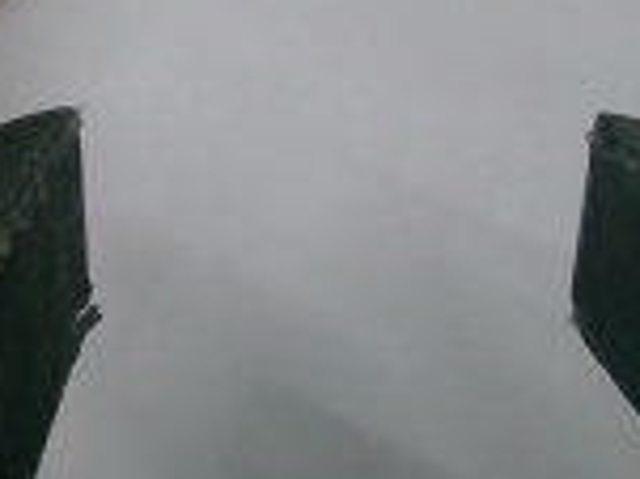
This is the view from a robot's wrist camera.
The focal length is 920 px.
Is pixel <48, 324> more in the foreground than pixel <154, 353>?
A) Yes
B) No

A

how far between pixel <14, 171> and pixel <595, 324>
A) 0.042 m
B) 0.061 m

B

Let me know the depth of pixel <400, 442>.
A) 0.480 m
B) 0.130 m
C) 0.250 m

B

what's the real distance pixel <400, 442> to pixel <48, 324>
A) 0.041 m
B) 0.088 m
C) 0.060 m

C

